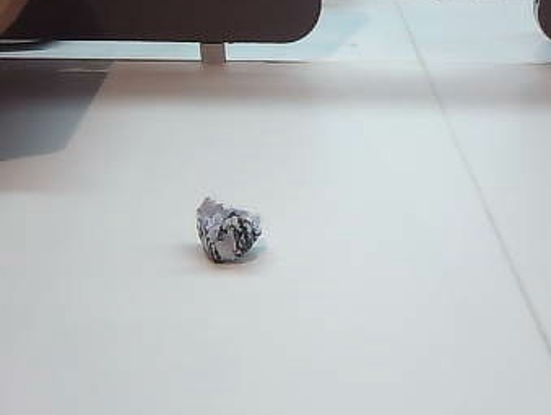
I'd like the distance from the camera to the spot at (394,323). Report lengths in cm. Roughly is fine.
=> ~36 cm.
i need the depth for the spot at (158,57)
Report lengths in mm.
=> ~726 mm.
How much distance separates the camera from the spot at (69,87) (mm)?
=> ~658 mm.
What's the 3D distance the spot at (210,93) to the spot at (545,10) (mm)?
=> ~317 mm.
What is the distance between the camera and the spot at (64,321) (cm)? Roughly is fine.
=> ~37 cm.
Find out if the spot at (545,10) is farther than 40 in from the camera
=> No.
